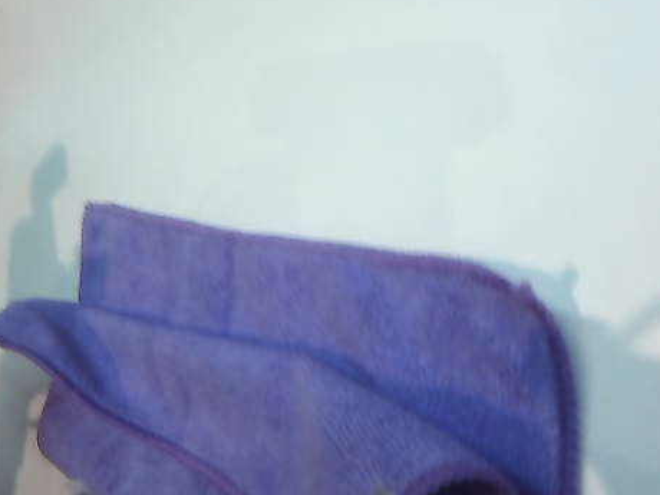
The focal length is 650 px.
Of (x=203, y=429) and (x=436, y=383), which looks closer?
(x=436, y=383)

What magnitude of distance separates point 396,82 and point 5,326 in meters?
0.24

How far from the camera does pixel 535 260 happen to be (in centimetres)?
17.1

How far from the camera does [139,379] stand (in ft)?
0.97

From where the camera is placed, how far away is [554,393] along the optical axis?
0.539 feet

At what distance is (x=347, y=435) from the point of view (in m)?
0.19

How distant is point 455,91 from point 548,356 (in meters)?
0.08

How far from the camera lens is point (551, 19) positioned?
170 mm

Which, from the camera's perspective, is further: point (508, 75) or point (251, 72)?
point (251, 72)

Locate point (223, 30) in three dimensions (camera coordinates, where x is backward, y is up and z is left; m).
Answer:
(-0.280, 0.094, 0.046)

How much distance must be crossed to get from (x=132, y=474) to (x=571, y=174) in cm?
23.4

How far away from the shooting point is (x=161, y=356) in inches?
11.13

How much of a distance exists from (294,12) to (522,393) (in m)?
0.16

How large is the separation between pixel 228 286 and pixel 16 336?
0.13 m

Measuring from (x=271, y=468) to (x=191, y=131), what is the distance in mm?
154

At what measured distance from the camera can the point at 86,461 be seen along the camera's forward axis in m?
0.33

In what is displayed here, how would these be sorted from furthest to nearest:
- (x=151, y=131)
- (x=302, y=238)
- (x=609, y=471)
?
(x=151, y=131) > (x=302, y=238) > (x=609, y=471)

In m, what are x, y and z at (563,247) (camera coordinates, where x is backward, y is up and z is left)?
(-0.166, 0.000, -0.058)

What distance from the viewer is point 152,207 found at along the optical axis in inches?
12.63

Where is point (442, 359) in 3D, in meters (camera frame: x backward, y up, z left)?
(-0.188, -0.032, -0.032)

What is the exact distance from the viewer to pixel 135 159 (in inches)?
13.22

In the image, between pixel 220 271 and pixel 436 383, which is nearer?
pixel 436 383

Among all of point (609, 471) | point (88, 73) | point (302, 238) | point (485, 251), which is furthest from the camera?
point (88, 73)
